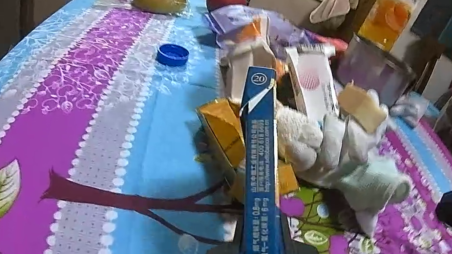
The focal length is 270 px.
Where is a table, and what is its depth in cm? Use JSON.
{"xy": [38, 141], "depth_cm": 15.5}
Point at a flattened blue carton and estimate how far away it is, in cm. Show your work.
Location: (259, 186)
Endpoints: (245, 190), (277, 189)
Apparent size = sqrt((277 - 245)^2 + (190 - 189)^2) = 32 px
Physical size: about 1.2 cm
Distance = focal length * physical size / apparent size = 270 * 1.2 / 32 = 10.1 cm
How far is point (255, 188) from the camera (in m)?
0.101
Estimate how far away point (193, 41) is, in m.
0.361
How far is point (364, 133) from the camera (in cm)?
24.8
